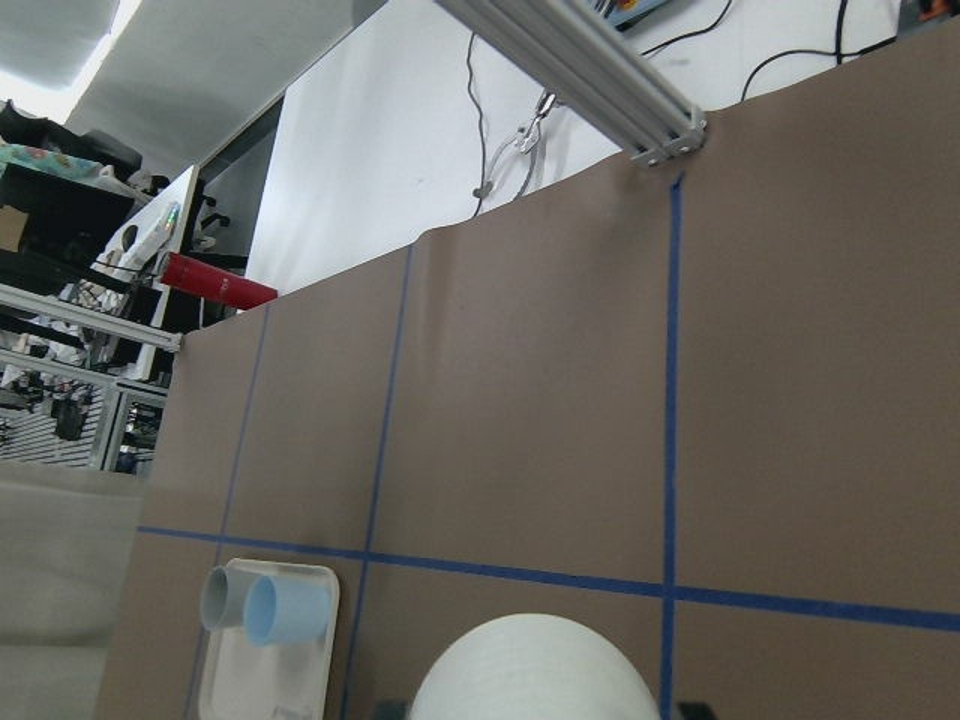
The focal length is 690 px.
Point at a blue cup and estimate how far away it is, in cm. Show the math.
Position in the image: (285, 611)
Edge pixels: (245, 611), (330, 611)
Apparent span = 330 − 245 = 85 px
Actual span ≈ 9.9 cm
Distance = focal length × actual span ÷ apparent span = 690 × 9.9 ÷ 85 = 80.4 cm
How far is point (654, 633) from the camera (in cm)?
52.2
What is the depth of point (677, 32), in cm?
81.8
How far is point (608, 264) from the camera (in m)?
0.655
